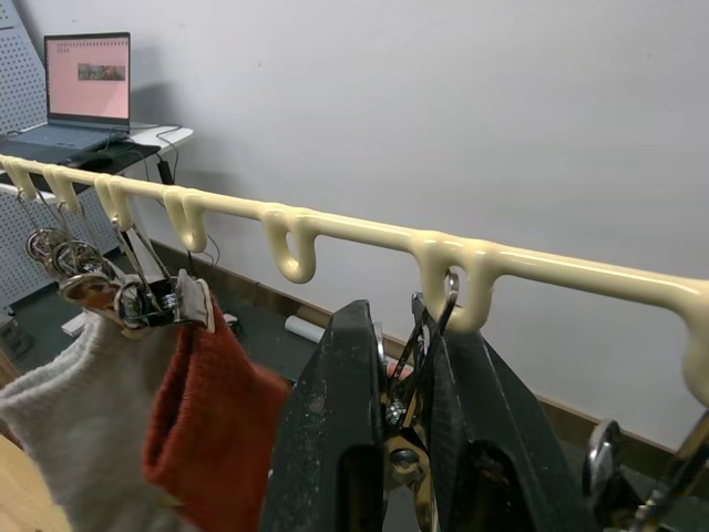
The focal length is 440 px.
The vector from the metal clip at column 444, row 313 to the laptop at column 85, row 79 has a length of one hundred thirty centimetres.
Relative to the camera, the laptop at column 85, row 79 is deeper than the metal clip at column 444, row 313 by one hundred centimetres.
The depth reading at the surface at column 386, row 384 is eight centimetres.
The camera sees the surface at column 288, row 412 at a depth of seven centimetres.
